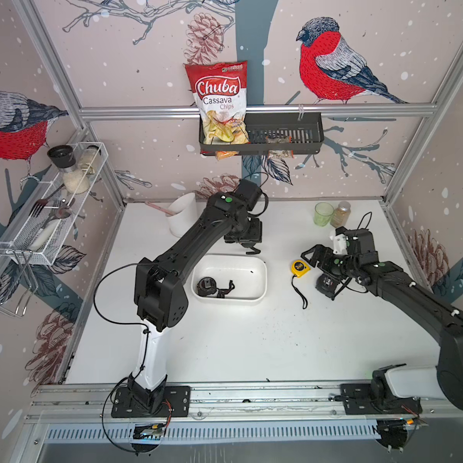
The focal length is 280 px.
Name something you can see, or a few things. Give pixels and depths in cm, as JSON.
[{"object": "metal fork", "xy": [40, 204], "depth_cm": 72.0}, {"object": "pink utensil handle", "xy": [171, 212], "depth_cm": 107.6}, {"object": "metal spoon", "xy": [61, 212], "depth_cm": 71.9}, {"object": "green plastic cup", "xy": [323, 211], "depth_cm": 115.0}, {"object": "red cassava chips bag", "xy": [220, 87], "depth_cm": 82.9}, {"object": "black lid jar", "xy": [75, 181], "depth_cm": 79.2}]
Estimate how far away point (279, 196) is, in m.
1.264
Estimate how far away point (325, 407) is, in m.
0.738
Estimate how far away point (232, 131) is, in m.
0.893
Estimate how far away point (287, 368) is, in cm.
81.8
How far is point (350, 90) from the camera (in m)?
0.936
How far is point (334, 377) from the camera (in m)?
0.792
